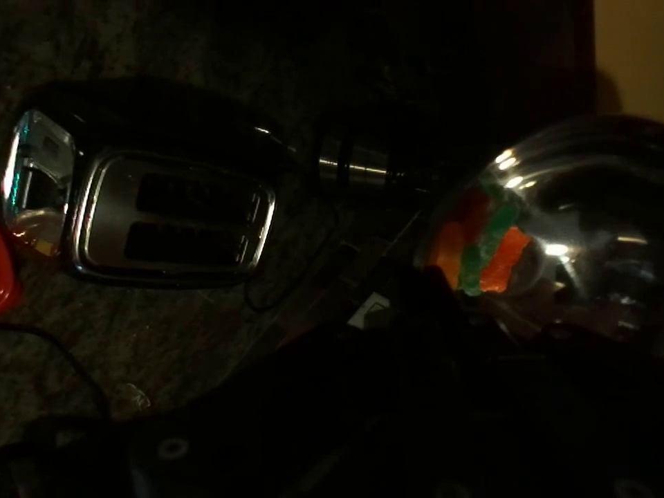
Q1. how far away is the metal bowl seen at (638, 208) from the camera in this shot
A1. Around 198 millimeters.

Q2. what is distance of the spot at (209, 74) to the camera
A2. 665 millimeters, roughly.

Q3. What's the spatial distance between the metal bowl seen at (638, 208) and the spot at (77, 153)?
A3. The distance is about 417 millimeters.

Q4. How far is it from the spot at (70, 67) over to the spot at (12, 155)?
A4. I get 122 millimeters.

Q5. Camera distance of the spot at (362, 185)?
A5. I'd say 838 millimeters.

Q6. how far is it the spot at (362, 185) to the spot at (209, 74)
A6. About 299 millimeters, straight-line.

